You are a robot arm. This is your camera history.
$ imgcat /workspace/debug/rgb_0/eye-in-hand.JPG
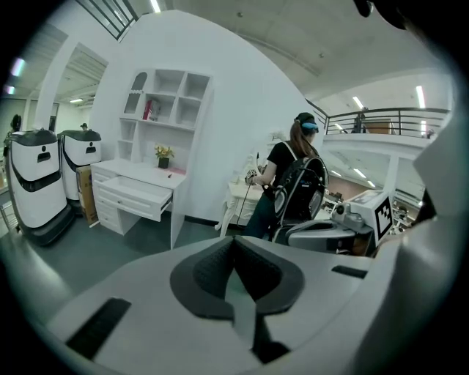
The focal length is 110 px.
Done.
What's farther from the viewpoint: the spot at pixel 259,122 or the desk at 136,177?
the spot at pixel 259,122
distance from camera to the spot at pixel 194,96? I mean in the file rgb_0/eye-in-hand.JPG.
1.1 m
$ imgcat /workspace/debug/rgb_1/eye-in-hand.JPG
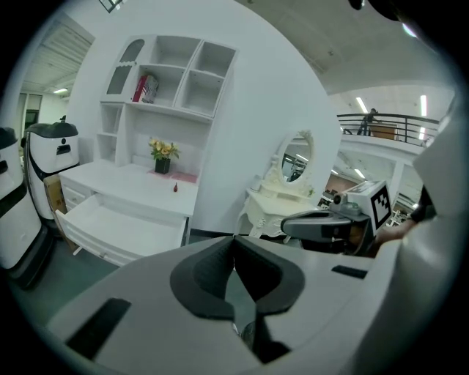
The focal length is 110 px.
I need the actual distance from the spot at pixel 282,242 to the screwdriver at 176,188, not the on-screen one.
1.8 m
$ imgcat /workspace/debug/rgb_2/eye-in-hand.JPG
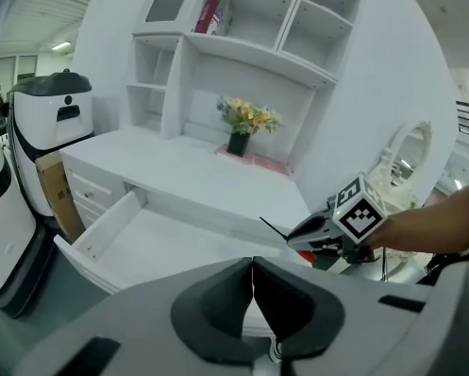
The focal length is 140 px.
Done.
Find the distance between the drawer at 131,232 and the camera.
0.4 m
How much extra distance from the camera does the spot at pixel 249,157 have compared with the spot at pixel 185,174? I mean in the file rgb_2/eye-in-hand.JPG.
0.3 m
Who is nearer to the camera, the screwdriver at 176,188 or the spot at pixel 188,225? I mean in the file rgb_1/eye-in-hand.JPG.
the spot at pixel 188,225
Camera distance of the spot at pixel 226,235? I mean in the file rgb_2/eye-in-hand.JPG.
0.5 m
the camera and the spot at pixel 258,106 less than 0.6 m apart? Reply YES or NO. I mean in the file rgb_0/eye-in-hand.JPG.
NO
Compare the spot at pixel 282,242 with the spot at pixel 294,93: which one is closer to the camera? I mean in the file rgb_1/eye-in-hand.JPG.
the spot at pixel 294,93
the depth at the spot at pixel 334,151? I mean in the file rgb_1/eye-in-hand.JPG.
1.4 m
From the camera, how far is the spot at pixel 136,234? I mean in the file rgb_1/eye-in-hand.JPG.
0.4 m
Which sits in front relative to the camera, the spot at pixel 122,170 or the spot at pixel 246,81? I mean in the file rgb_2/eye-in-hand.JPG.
the spot at pixel 122,170
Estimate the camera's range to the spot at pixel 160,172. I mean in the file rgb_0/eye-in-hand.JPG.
1.1 m
